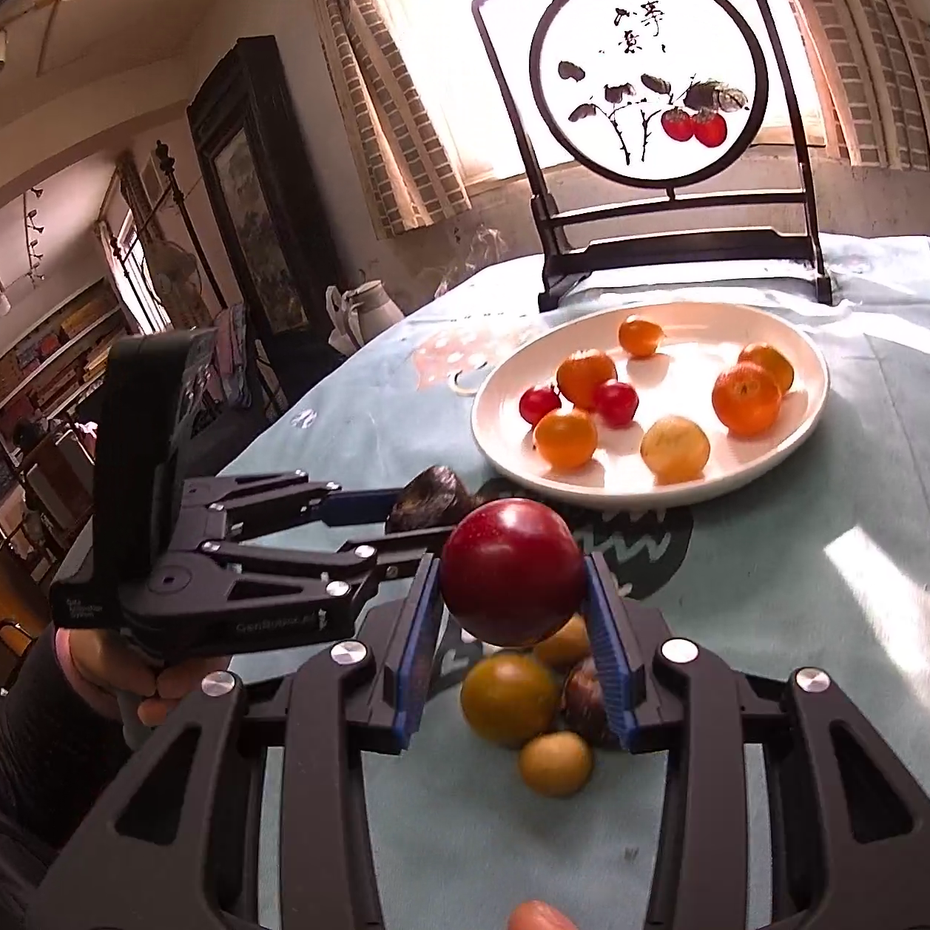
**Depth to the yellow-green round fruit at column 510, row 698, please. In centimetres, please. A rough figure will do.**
15 centimetres.

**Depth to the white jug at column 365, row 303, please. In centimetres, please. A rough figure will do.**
110 centimetres.

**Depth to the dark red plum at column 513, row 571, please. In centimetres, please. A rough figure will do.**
10 centimetres.

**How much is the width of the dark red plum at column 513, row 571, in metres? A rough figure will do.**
0.04 metres.

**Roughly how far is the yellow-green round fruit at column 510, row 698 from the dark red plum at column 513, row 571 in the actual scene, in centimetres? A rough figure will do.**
9 centimetres.

